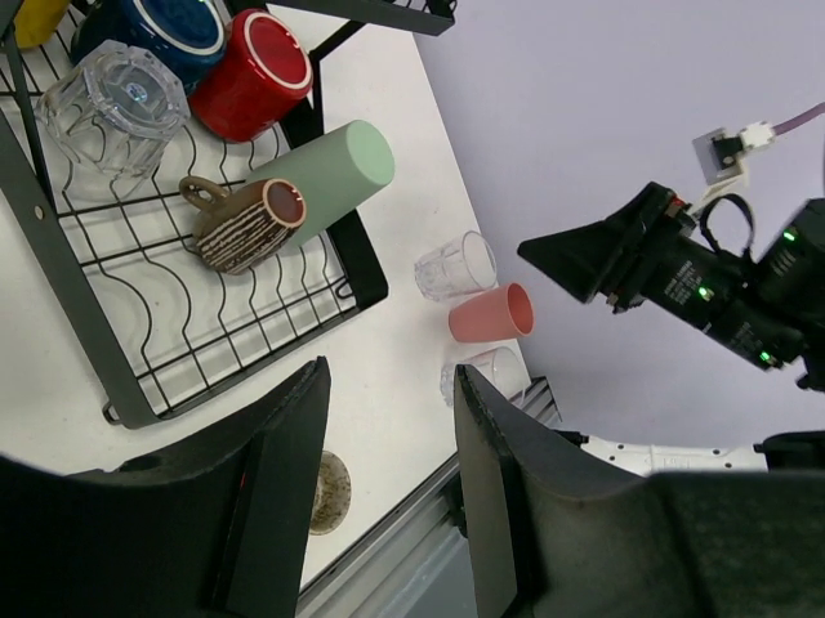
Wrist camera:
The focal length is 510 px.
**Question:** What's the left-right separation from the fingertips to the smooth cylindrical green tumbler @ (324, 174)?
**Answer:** left by 7.2 centimeters

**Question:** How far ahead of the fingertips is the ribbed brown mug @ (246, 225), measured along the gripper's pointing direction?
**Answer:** 22.1 centimeters

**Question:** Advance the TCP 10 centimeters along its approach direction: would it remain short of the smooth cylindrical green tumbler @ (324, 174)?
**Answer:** yes

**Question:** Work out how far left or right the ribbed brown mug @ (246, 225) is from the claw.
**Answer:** left by 12.6 centimeters

